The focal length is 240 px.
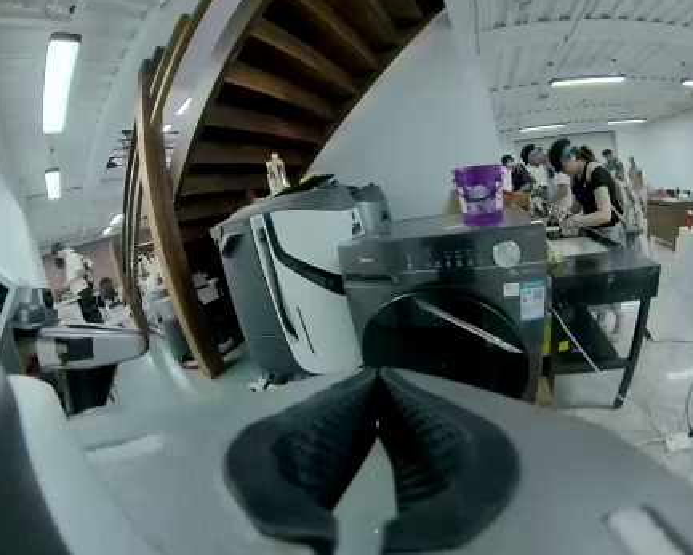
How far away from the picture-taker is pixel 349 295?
2.575ft

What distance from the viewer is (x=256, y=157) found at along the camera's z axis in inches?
67.63

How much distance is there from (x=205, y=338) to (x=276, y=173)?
4.146 ft

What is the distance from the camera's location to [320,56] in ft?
4.132

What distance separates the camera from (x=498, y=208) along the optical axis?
64.9cm

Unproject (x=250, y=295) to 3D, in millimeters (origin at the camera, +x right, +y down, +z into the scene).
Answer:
(-454, 87, 1134)

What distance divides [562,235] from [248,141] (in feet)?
7.466

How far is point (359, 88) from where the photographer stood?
1.692m

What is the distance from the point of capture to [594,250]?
0.851 meters

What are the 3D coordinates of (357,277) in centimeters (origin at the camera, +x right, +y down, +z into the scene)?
(3.4, 0.1, 74.3)

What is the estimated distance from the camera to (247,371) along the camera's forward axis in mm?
1690

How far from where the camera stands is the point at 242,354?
6.351 ft

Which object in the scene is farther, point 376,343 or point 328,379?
point 376,343

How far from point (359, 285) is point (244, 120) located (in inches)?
54.43

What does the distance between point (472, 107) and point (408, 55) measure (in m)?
0.704

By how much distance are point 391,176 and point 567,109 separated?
4524 mm

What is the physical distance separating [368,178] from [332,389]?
81.25 inches

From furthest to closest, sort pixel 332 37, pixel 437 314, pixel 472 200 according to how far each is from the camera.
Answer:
pixel 332 37 > pixel 472 200 > pixel 437 314

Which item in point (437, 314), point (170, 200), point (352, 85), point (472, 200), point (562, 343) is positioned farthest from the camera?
point (352, 85)

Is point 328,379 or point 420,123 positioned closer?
point 328,379

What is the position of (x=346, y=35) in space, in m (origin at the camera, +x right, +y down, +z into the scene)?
(-0.055, -1.552, 1.139)

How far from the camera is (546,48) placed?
5.010 ft

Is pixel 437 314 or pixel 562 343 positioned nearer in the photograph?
pixel 437 314
